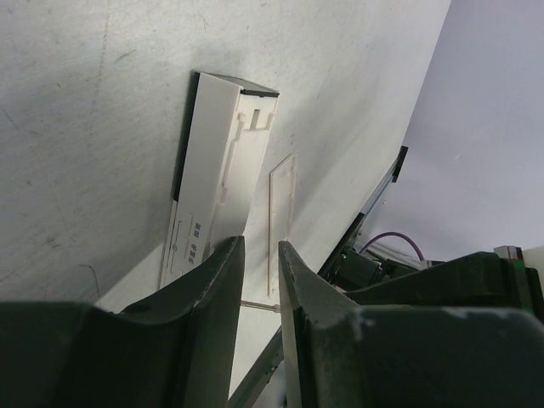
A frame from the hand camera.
- How far would I have to move to get from pixel (186, 123) to pixel (258, 119) in a straight line? Measure in millimetres. Roughly is fine.
= 28
- Pixel (325, 205) — depth? Measure in millimetres. Roughly is fine.
= 349
- depth from camera for pixel (178, 48)
Measure in millimetres. Roughly is fine.
= 109
- Tell me the distance between the camera and pixel (376, 140). Measure in millimetres. Roughly is fine.
= 432
- checking depth order, pixel (186, 123) or pixel (386, 292) nearer the camera?
= pixel (186, 123)
- What's the distance between pixel (325, 205) and pixel (280, 110)? Measure in millimetres. Roughly is fine.
= 181
- Camera-to-pixel (258, 119) range? Measure in millimetres. Roughly is fine.
= 125
